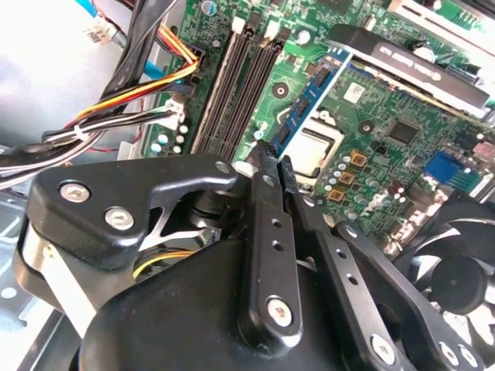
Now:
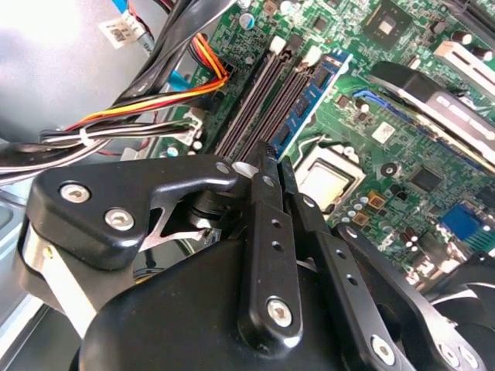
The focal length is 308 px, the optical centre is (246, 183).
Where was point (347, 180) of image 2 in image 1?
[328, 143]
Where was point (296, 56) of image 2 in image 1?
[260, 33]
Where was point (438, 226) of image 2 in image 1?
[422, 175]
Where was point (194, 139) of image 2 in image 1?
[179, 123]
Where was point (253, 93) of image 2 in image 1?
[225, 74]
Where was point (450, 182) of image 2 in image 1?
[427, 131]
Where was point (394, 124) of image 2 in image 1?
[362, 84]
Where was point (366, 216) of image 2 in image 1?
[352, 175]
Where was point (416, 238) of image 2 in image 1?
[403, 189]
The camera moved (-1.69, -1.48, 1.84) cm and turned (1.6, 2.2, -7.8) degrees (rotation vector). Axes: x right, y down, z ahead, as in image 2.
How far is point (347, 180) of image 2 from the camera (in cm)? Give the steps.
In image 1: (328, 143)
Lens distortion: small
Corrected for the turn = (328, 143) rotated by (-1.6, -2.2, 7.8) degrees = (319, 163)
Shift in x = 319 - 347 = -28 px
Pixels from centre = 319 - 246 = 73 px
Depth = (focal length × move right - pixels from centre × move ahead) / shift = (308 × (-1.69) - 73 × 1.84) / (-28) = (-520.52 - 134.32) / (-28) = -654.84 / (-28) = 23.4 cm
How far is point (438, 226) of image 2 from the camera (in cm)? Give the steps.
In image 1: (422, 175)
Lens distortion: small
Corrected for the turn = (422, 175) rotated by (-1.6, -2.2, 7.8) degrees = (406, 206)
Shift in x = 406 - 438 = -32 px
Pixels from centre = 406 - 246 = 160 px
Depth = (focal length × move right - pixels from centre × move ahead) / shift = (308 × (-1.69) - 160 × 1.84) / (-32) = (-520.52 - 294.4) / (-32) = -814.92 / (-32) = 25.5 cm
